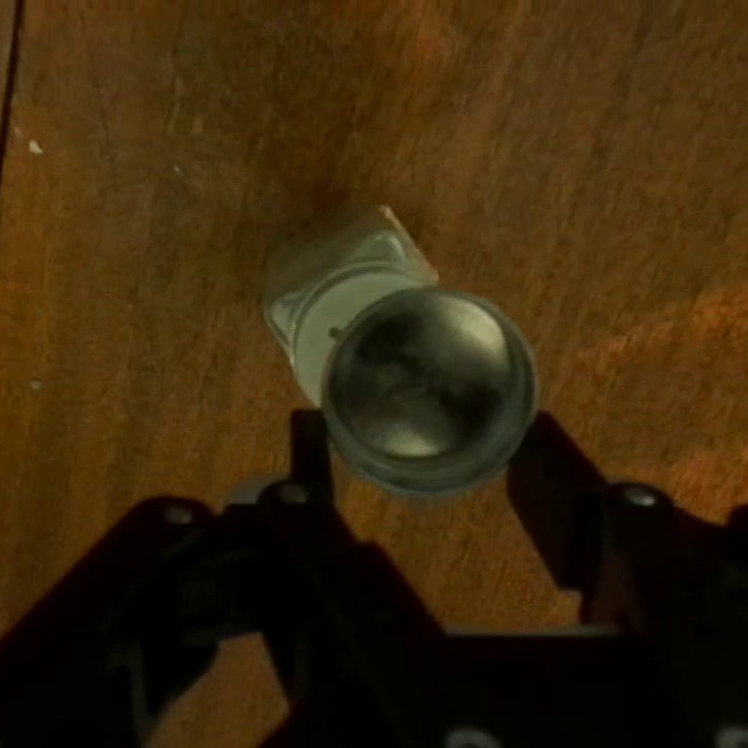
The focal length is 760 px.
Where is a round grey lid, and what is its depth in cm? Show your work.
Location: (431, 367)
Edge pixels: (382, 486), (476, 297)
Span in pixels = sqrt((476 - 382)^2 + (486 - 297)^2) = 211 px
Physical span: about 4.3 cm
Depth = focal length * physical span / span in pixels = 760 * 4.3 / 211 = 15.5 cm
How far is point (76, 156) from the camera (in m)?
0.265
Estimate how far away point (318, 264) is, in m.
0.206
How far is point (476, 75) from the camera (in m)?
0.256
